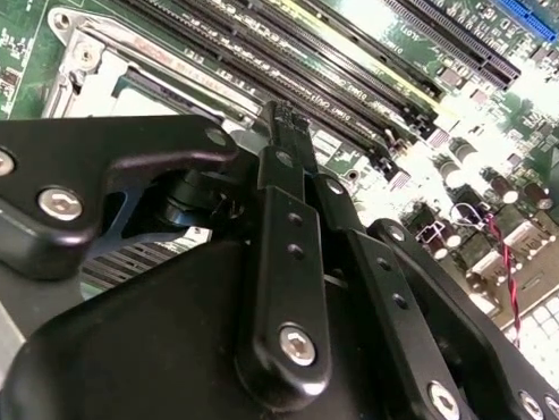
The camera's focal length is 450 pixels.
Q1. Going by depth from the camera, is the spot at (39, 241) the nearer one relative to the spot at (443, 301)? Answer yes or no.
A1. yes

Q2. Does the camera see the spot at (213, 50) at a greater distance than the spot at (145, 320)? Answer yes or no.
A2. yes

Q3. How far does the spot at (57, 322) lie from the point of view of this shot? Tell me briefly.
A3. Close to 2.4 inches.

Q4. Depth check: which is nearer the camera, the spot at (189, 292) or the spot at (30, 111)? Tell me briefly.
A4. Closer: the spot at (189, 292)

